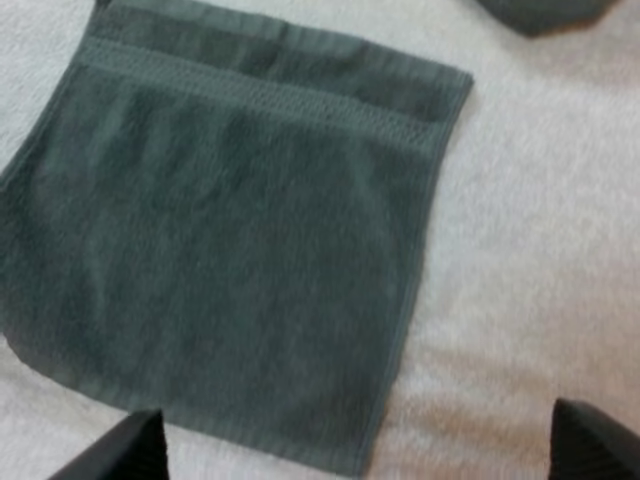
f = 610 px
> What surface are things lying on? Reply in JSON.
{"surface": "light-coloured fabric"}
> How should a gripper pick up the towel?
Pinch an edge or corner and lift.
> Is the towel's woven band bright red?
No, the woven band is dark grey-green like the rest of the towel.
> What's the spatial distance between the spot at (103, 156) and the spot at (76, 445) (inches)? A rough figure will do.
8in.
> Estimate how far from the lens the spot at (221, 260) is. Measure in inches. A rough figure will do.
16in.
> Can you estimate how far the spot at (351, 240) is from the spot at (221, 260) (inches)? A rough figure will do.
3in.
